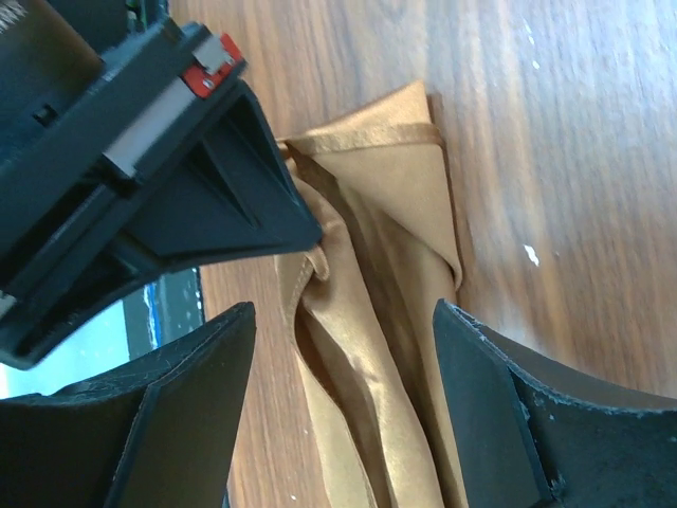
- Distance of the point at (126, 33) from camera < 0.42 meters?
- Yes.
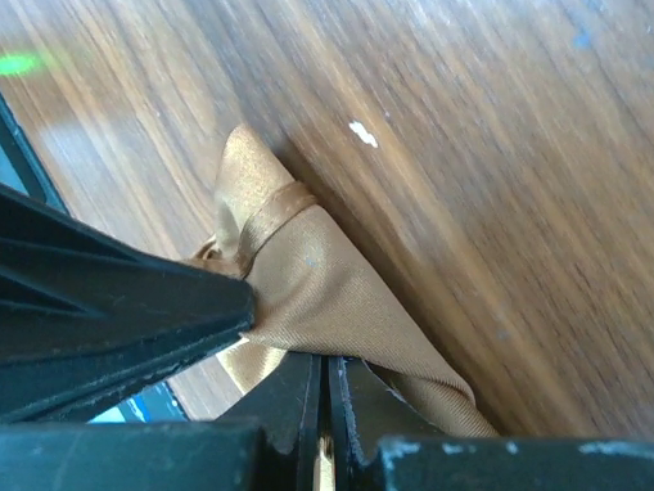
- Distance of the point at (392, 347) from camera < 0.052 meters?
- No.
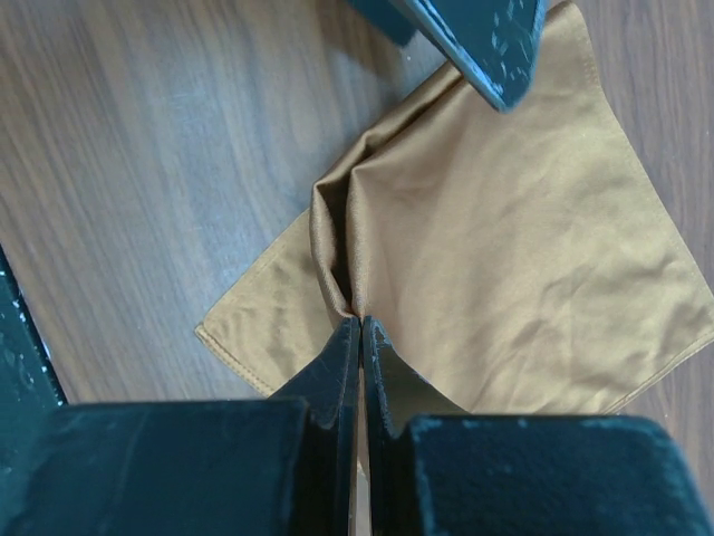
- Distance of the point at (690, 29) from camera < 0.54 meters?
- Yes.
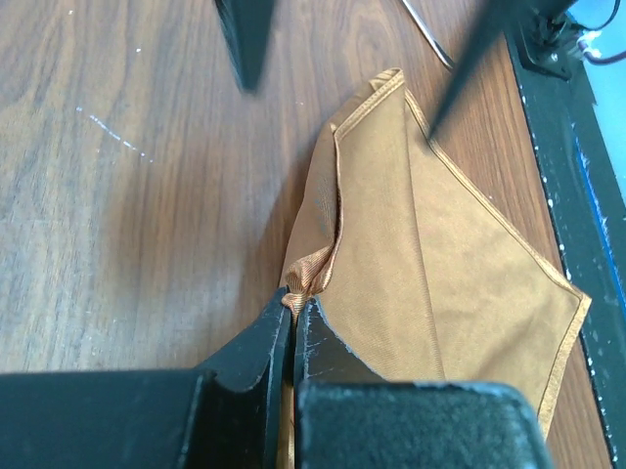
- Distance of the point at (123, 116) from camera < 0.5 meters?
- Yes.
